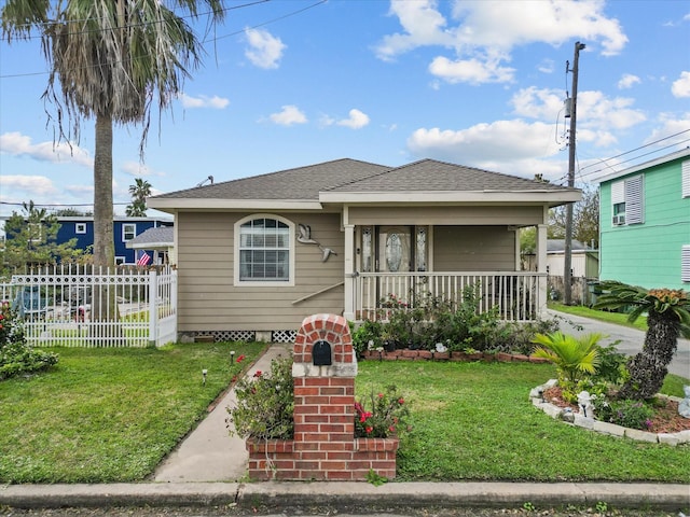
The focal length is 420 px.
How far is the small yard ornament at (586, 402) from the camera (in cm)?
387.3
